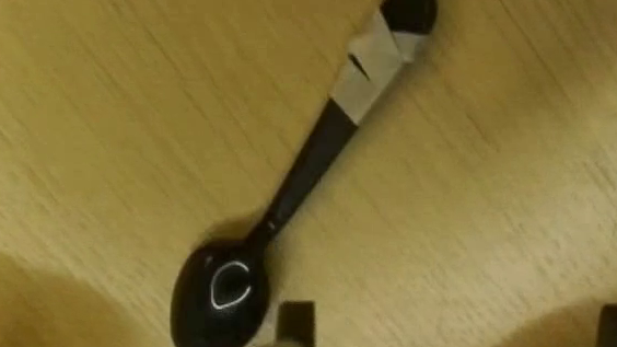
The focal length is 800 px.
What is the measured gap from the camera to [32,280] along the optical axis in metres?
0.303

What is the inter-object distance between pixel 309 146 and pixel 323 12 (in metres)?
0.042

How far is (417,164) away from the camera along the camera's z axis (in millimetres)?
261

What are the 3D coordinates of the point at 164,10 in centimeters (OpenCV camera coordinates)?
(-4.6, -5.2, 26.3)

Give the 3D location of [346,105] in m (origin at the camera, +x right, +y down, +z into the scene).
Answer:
(0.012, -0.021, 0.258)

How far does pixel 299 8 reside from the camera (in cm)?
25.4

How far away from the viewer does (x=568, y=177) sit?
0.252m

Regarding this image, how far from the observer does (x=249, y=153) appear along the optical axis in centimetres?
27.1

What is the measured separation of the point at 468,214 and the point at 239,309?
83 mm

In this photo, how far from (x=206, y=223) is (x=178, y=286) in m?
0.024

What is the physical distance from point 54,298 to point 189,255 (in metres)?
0.060

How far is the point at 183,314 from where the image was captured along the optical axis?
0.276 meters

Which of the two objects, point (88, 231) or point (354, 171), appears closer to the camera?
point (354, 171)

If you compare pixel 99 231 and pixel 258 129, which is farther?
pixel 99 231

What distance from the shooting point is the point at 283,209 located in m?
0.268

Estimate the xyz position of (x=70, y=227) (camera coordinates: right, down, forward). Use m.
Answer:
(-0.087, 0.020, 0.293)

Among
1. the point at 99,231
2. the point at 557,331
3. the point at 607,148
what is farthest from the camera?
the point at 99,231

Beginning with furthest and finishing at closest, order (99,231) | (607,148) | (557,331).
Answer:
1. (99,231)
2. (557,331)
3. (607,148)

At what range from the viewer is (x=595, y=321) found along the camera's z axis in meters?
0.264

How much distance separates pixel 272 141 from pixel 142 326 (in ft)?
0.297

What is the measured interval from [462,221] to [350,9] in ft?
0.253

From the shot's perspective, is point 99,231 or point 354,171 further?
point 99,231

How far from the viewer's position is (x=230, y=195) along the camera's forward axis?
27.7cm
